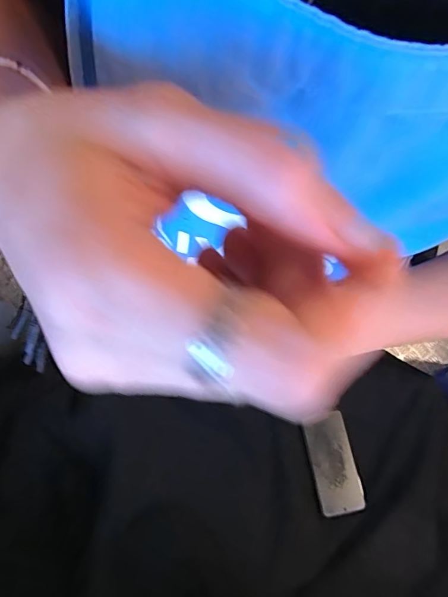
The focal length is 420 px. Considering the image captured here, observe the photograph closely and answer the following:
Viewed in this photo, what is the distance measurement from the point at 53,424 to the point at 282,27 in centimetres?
71.3

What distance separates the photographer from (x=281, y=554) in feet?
2.079

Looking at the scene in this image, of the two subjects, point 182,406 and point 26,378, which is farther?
point 26,378

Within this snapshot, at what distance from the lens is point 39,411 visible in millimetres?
816

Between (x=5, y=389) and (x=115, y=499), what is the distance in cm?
40.9

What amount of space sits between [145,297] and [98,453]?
2.193 feet

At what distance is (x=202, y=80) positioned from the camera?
162 mm

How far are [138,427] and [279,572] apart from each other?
0.304 metres

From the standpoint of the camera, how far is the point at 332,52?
0.130 m

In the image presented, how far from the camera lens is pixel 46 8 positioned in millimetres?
241

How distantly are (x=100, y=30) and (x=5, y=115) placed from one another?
0.352 feet

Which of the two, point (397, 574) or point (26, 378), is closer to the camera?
point (397, 574)

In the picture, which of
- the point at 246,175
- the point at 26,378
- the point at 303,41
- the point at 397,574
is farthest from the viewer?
the point at 26,378

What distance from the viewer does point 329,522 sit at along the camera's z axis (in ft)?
2.198

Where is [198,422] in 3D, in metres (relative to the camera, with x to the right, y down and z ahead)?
(-0.041, 0.199, 0.672)

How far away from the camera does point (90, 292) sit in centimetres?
7.8

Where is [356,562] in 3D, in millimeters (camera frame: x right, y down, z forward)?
(202, 403, 640)

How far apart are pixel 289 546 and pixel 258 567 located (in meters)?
0.057

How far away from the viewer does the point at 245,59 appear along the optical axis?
146 millimetres

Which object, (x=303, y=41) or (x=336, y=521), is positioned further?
(x=336, y=521)

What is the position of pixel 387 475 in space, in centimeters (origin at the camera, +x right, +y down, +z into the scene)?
(26.8, 29.1, 68.8)

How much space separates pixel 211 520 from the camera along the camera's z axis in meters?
0.624

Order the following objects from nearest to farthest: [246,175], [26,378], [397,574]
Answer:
[246,175] < [397,574] < [26,378]
